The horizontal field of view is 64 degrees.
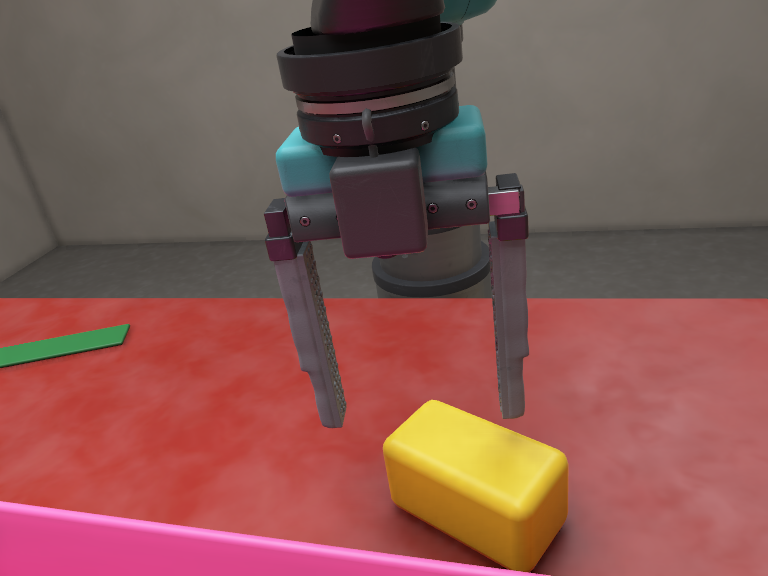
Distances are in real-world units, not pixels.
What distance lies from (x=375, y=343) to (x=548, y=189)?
1942mm

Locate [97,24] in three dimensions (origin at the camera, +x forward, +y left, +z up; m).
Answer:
(2.395, 1.116, 1.027)

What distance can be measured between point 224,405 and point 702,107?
208.7cm

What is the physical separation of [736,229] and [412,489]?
7.405 feet

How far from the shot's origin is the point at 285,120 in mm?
2408

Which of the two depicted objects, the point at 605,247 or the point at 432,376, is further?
the point at 605,247

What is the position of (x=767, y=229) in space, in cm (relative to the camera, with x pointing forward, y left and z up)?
(215.6, -134.5, 20.5)

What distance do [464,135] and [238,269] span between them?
2324 millimetres

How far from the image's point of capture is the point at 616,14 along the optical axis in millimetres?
1967

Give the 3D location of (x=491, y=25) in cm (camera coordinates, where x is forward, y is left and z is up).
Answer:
(206.9, -36.2, 88.3)

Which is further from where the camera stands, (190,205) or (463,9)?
(190,205)

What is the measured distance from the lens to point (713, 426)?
0.374m

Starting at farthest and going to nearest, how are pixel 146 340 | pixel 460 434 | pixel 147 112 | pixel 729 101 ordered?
pixel 147 112, pixel 729 101, pixel 146 340, pixel 460 434

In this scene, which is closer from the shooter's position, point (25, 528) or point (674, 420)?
point (25, 528)

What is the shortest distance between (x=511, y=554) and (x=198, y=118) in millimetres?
2480

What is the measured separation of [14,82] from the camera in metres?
2.611

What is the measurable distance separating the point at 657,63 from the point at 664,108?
5.97 inches

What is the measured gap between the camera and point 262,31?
2.259 metres

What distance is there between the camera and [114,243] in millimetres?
2915

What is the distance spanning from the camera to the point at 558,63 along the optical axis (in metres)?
2.078

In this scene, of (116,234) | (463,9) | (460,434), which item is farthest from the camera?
(116,234)

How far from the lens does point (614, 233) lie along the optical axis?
2.292 meters

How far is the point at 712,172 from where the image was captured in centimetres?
213.3
